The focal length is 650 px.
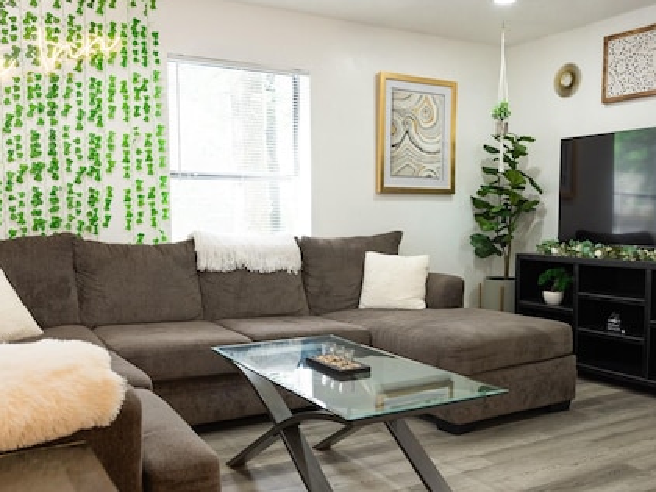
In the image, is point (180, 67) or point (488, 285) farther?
point (488, 285)

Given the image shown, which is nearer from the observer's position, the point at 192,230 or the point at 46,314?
the point at 46,314

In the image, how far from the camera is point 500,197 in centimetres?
537

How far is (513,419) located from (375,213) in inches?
78.1

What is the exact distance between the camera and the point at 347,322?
381 centimetres

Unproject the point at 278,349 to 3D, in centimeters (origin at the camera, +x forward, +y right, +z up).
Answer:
(279, -21, -45)

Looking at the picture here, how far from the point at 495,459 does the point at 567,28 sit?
11.1 ft

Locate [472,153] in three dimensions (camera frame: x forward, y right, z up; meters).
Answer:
(5.28, 1.17, 0.74)

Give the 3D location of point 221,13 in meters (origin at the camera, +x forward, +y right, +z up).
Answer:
(4.23, -0.68, 1.48)

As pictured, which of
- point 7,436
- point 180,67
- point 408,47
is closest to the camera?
point 7,436

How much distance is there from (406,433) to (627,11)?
3.53 m

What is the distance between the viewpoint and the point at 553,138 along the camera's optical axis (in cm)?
500

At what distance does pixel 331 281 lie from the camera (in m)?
4.25

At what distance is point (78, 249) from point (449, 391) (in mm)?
2373

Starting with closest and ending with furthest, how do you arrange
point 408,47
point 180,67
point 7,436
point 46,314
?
point 7,436 < point 46,314 < point 180,67 < point 408,47

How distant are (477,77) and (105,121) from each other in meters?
2.92

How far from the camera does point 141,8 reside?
13.1ft

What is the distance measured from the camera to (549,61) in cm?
502

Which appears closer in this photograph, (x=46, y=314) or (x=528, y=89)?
(x=46, y=314)

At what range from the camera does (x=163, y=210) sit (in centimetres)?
409

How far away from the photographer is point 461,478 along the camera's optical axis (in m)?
2.61

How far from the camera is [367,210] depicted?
483 centimetres

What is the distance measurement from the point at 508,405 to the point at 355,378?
4.55ft
